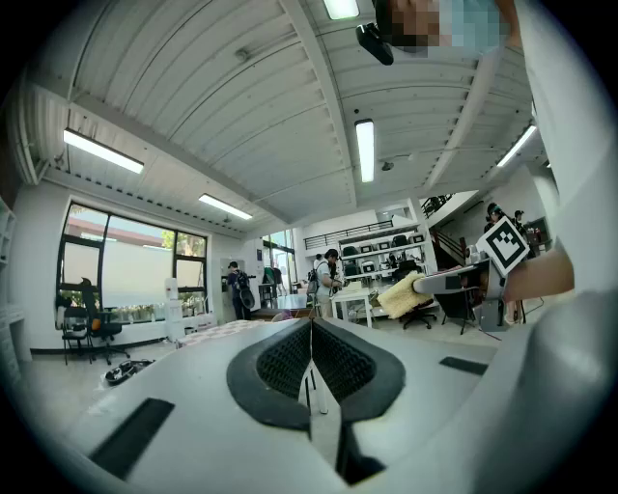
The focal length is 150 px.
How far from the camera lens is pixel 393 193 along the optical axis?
3327 millimetres

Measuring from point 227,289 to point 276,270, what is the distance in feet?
9.329

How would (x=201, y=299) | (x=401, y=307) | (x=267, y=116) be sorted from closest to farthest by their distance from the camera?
(x=401, y=307)
(x=267, y=116)
(x=201, y=299)

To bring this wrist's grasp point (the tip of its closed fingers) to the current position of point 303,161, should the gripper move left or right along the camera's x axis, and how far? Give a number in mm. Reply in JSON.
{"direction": "left", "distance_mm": 109}

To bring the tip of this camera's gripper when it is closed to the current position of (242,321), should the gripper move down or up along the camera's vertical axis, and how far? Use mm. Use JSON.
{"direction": "down", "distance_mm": 603}

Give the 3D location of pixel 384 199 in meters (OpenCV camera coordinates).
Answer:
(1.920, -1.233, 3.399)

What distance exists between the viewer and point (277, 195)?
3.016 meters

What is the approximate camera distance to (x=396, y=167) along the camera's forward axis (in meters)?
2.393

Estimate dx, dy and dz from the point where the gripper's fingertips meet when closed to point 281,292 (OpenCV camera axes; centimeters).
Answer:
(-136.1, 212.8, 656.5)

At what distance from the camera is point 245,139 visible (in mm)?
1550

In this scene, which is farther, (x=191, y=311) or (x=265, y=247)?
(x=265, y=247)

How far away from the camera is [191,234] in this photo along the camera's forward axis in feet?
11.034

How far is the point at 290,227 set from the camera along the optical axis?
432.7 centimetres

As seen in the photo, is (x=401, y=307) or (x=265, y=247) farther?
(x=265, y=247)

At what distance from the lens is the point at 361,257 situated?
3109mm

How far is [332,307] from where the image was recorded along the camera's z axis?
84.53 inches

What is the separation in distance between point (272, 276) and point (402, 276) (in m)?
4.717

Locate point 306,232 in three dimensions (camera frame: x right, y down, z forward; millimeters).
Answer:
(-164, -738, 7052)

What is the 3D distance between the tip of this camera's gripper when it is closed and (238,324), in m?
1.242

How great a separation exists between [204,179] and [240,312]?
293.4 centimetres

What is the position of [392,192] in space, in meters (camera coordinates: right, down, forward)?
(2.130, -1.415, 3.336)

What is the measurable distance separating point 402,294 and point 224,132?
2247 millimetres

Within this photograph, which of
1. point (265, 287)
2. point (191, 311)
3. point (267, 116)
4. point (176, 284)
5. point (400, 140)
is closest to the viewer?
point (267, 116)

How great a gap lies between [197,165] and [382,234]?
373.4 centimetres

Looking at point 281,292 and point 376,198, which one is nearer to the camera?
point 376,198

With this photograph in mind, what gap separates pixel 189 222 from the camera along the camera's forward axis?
10.015 ft

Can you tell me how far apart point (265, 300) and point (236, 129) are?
5.241m
